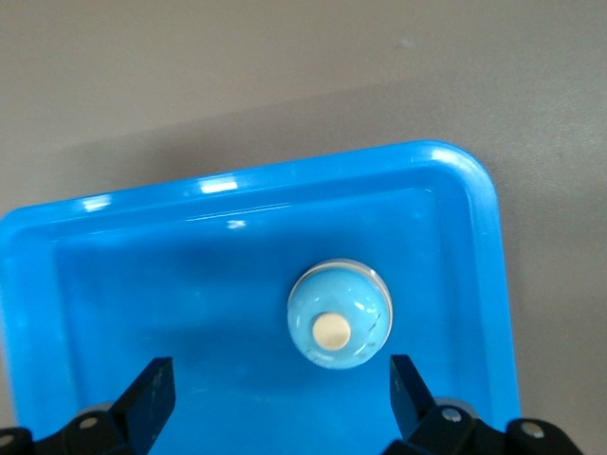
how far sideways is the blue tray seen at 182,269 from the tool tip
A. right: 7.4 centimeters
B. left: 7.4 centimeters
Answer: B. left: 7.4 centimeters
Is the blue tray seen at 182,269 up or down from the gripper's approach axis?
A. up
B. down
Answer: A. up
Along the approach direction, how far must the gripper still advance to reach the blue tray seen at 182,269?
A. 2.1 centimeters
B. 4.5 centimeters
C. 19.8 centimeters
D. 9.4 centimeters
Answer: D. 9.4 centimeters
